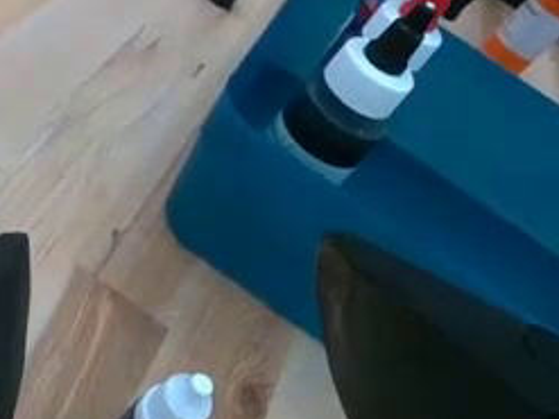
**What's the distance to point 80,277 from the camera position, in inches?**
10.1

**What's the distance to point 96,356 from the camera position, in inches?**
9.5

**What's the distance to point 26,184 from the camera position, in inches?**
10.5

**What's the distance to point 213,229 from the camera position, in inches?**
11.2

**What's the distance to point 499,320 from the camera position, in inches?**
3.3

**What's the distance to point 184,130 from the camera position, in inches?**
13.5

